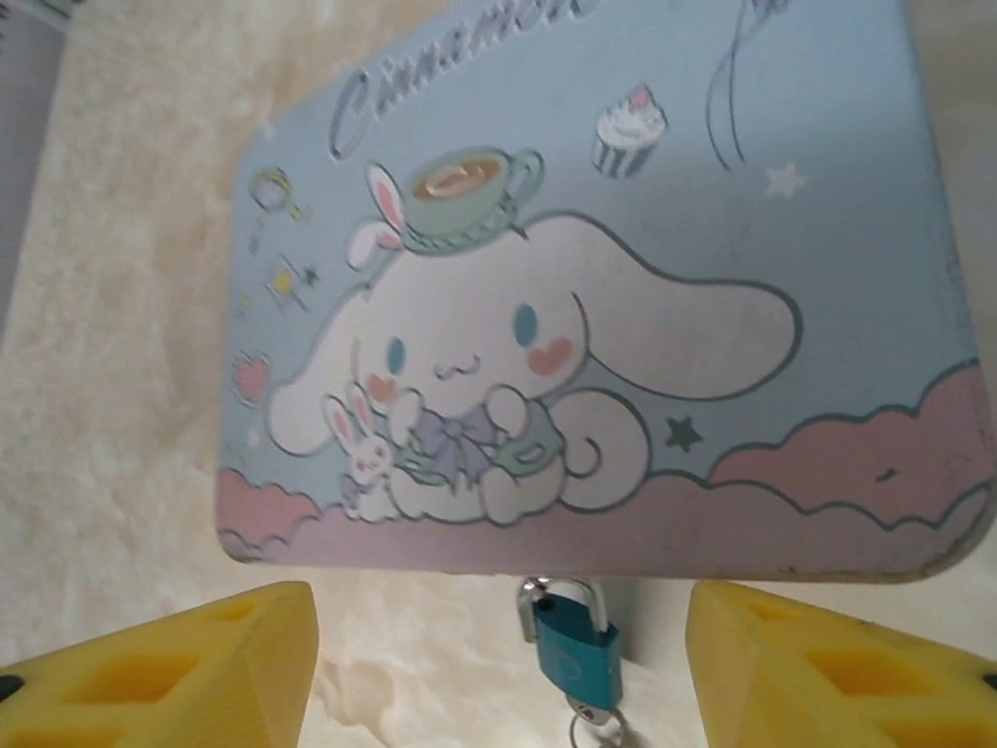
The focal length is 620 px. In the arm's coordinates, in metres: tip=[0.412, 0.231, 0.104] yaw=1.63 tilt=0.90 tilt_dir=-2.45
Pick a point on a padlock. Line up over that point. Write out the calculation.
Padlock: pixel (577, 639)
Where the gripper would land: (559, 601)
Offset right in the image: about -0.025 m (measured parallel to the ground, though from here the point appears right of the landing spot)
Offset up in the image: about -0.016 m
Image right, in the arm's axes = (cos(yaw), sin(yaw)) = (cos(1.63), sin(1.63)) = (-0.059, 0.998)
Image up, in the arm's axes = (-sin(yaw), cos(yaw)) = (-0.998, -0.059)
Move = offset right * image right + offset up * image up = -0.025 * (-0.059, 0.998) + (-0.016) * (-0.998, -0.059) = (0.017, -0.024) m
Goal = tip + move = (0.412, 0.231) + (0.017, -0.024) = (0.429, 0.207) m
Distance to move = sqrt(0.017^2 + (-0.024)^2) = 0.029 m
Already lined up (within 0.02 m)? 0.029 >= 0.02, so no
